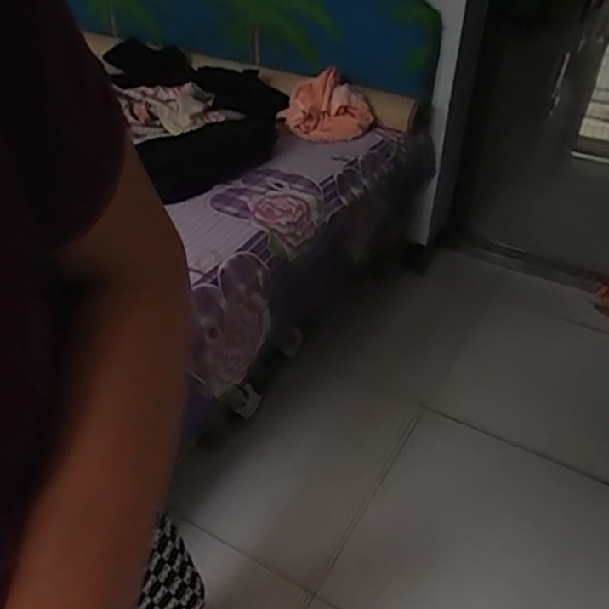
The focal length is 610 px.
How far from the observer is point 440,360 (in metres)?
1.81

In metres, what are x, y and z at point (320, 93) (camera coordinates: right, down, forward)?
(0.045, -0.604, 1.728)

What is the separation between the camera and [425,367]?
1794mm

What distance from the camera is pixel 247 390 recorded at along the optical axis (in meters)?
1.56

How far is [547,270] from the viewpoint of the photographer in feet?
7.36

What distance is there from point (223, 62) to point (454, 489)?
4.780ft

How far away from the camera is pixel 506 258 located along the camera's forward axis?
7.626 ft

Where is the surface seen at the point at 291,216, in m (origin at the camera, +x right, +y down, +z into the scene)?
(-0.029, -0.195, 1.340)

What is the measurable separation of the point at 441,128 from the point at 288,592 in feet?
4.28

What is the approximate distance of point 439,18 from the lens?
1.61 metres

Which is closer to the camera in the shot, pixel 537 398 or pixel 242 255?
pixel 242 255

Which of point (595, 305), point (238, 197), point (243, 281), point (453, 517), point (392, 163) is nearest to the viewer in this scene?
point (243, 281)

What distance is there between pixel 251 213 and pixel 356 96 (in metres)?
0.64

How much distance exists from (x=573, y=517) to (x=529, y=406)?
1.219 feet

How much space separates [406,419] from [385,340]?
0.23 metres

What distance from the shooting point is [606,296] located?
218.2cm

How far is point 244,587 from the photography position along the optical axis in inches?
48.03

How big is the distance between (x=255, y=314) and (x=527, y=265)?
145.1 centimetres

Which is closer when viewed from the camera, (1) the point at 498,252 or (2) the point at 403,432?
(2) the point at 403,432

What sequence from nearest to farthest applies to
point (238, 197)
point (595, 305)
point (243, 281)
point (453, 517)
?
point (243, 281) → point (238, 197) → point (453, 517) → point (595, 305)

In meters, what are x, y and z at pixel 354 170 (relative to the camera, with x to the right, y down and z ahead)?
(0.127, -0.341, 1.542)

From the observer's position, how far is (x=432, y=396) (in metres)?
1.77

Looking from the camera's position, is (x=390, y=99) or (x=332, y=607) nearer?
(x=332, y=607)
